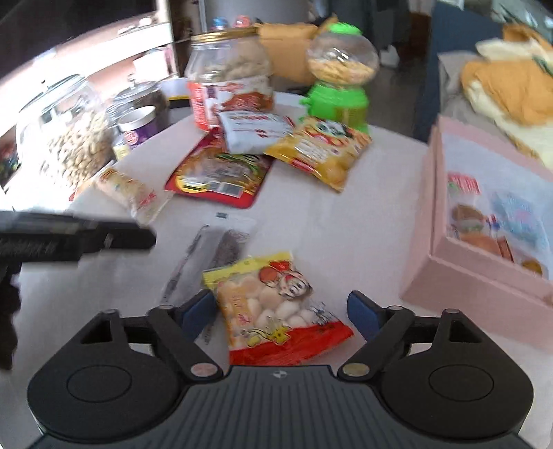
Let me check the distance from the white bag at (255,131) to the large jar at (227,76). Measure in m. ~0.083 meters
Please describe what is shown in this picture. A black robotic gripper is positioned over a light-coloured table holding several snack packets, with jars, a dispenser and an open pink box around them.
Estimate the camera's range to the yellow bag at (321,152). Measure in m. Its depth is about 0.234 meters.
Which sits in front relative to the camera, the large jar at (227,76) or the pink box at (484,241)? the pink box
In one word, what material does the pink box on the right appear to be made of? Cardboard
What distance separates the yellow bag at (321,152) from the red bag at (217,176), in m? Around 0.101 meters, point to point.
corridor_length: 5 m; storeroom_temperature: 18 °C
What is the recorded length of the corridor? The recorded length of the corridor is 5 m.
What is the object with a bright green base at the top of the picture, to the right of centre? A gumball-style dispenser
